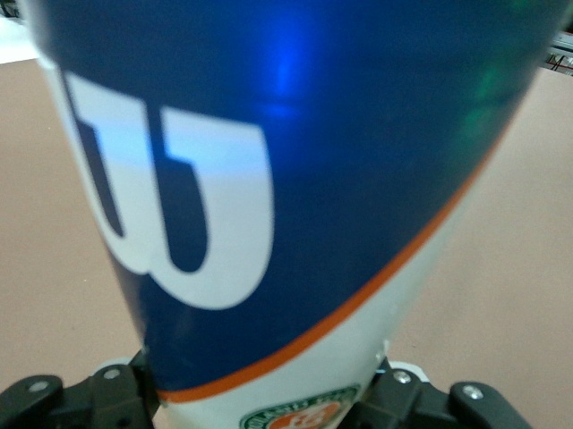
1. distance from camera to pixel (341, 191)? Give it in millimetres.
59 mm
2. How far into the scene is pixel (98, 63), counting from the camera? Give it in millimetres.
56 mm
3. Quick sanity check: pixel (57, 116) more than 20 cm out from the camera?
yes
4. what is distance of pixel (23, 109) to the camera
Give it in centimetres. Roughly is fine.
38 cm
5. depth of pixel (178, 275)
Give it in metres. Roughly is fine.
0.07 m
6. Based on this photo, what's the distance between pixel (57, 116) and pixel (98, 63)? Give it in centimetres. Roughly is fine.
40 cm
